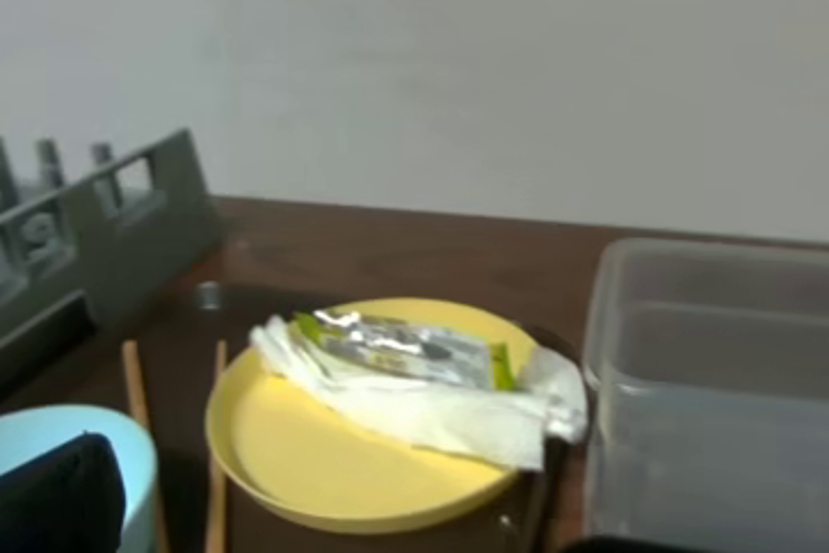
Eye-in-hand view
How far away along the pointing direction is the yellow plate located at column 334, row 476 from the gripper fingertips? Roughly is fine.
21 cm

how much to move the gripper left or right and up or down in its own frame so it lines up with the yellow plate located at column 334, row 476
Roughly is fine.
left: 7 cm and down: 19 cm

